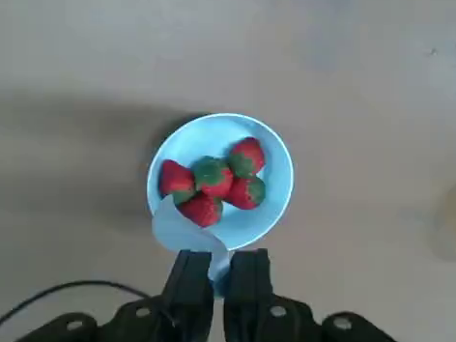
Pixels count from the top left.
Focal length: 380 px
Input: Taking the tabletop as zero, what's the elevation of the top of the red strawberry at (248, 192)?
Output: 1.5in.
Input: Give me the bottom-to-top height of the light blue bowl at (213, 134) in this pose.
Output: 1.8in.
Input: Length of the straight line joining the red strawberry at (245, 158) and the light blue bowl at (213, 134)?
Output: 1.5in.
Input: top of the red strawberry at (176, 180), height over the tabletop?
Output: 1.3in.
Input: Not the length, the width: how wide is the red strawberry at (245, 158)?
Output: 1.2in.
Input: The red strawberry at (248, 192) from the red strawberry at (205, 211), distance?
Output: 1.6in.
